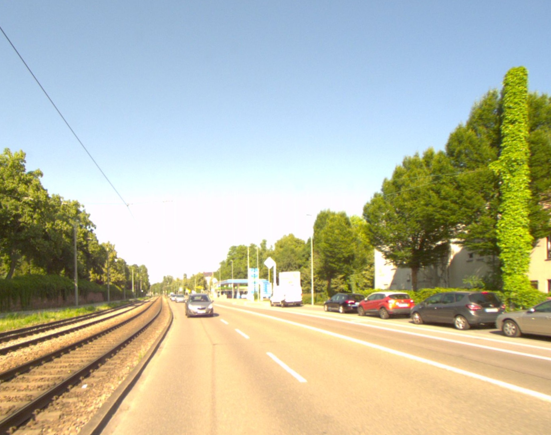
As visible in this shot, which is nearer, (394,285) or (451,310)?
(451,310)

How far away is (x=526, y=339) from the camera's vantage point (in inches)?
562

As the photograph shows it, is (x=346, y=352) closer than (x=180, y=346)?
Yes

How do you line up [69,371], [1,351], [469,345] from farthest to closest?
[469,345] → [1,351] → [69,371]

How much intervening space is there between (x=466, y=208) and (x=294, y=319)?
1013cm

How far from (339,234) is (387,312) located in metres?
14.7

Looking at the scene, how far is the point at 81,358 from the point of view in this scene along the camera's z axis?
8.73 meters

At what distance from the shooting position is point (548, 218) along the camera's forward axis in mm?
20081

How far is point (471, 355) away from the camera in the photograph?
9997 millimetres

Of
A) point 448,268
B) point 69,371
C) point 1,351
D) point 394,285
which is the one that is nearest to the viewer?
point 69,371

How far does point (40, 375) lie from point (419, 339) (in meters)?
12.2

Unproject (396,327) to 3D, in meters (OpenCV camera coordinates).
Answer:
(5.64, 5.38, 18.32)

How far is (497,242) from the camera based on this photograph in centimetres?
2065

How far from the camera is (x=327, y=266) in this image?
137ft

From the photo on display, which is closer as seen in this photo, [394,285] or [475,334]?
[475,334]

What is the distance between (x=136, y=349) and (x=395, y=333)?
10.4 m

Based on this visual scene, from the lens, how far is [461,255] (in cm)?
3209

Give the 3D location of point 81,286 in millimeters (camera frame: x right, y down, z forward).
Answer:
(-24670, 8386, 41774)

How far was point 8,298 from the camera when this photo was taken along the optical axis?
2443 cm

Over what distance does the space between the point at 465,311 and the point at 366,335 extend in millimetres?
4928

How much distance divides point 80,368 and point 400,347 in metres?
8.95

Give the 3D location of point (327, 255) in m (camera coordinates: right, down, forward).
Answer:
(4.63, 3.90, 36.89)

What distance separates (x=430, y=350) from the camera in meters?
10.6
